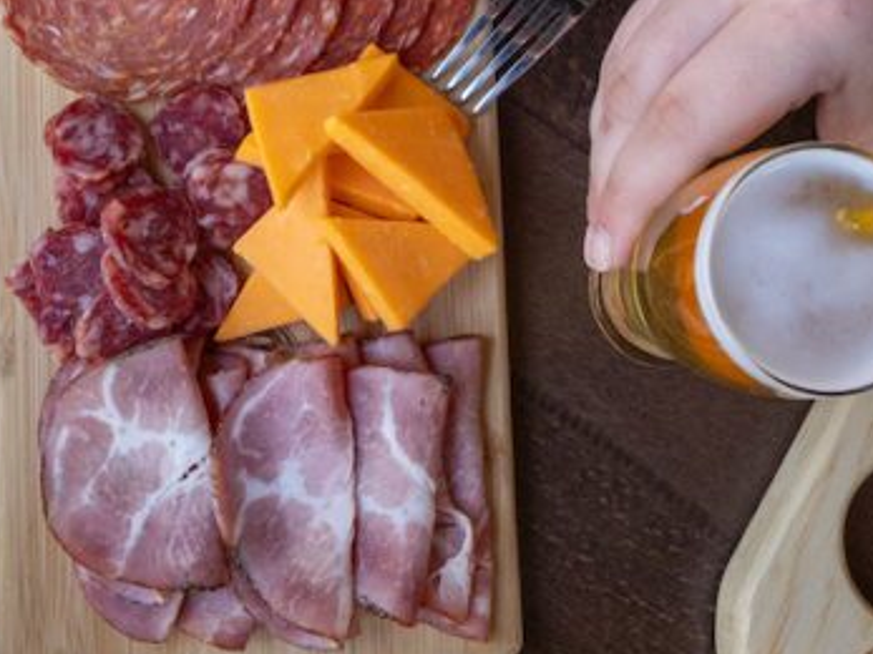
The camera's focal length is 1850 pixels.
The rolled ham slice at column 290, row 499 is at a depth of 57.6 centimetres.
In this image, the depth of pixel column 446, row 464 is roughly 58.1 centimetres.
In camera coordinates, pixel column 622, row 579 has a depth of 59.2 centimetres.
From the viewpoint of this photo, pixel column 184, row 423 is 57.5 centimetres away.
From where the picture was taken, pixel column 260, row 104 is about 57.6 centimetres away.
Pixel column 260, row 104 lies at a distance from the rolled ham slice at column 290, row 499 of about 12.4 centimetres.
